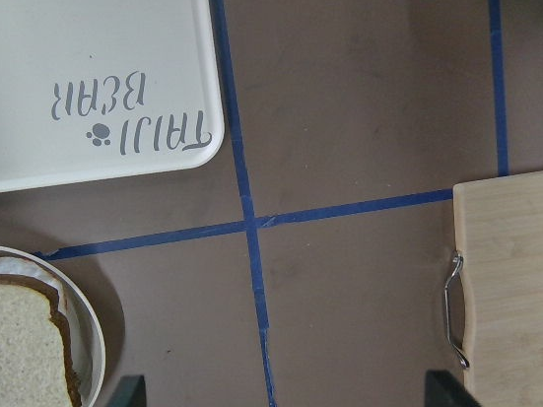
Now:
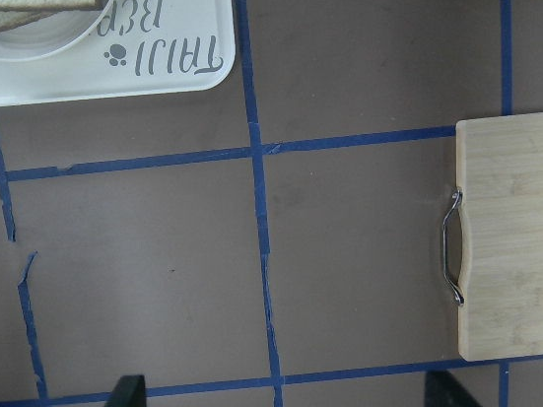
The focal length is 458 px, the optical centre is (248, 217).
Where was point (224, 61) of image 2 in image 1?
[212, 136]
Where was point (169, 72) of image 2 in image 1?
[156, 150]
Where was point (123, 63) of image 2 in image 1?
[107, 143]
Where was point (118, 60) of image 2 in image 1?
[102, 140]
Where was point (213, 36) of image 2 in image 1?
[200, 112]
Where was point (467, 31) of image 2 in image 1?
[460, 94]
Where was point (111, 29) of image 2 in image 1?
[93, 108]
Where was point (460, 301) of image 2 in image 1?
[466, 364]
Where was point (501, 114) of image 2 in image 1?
[498, 176]
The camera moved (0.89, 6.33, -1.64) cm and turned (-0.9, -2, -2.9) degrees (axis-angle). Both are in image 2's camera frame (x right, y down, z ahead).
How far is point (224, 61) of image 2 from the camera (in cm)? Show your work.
In image 1: (212, 136)
Lens distortion: small
Corrected for the turn = (212, 136) rotated by (0.9, 2, 2.9) degrees = (232, 127)
Parallax in y = 127 − 61 = 66 px
Pixels from centre = 127 − 217 = -90 px
Depth = (focal length × move down − pixels from centre × move ahead) / parallax = (458 × 6.33 − (-90) × (-1.64)) / 66 = (2899.14 − 147.6) / 66 = 2751.54 / 66 = 41.7 cm
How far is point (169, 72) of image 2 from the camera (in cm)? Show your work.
In image 1: (156, 150)
Lens distortion: small
Corrected for the turn = (156, 150) rotated by (0.9, 2, 2.9) degrees = (176, 139)
Parallax in y = 139 − 72 = 67 px
Pixels from centre = 139 − 217 = -78 px
Depth = (focal length × move down − pixels from centre × move ahead) / parallax = (458 × 6.33 − (-78) × (-1.64)) / 67 = (2899.14 − 127.92) / 67 = 2771.22 / 67 = 41.4 cm
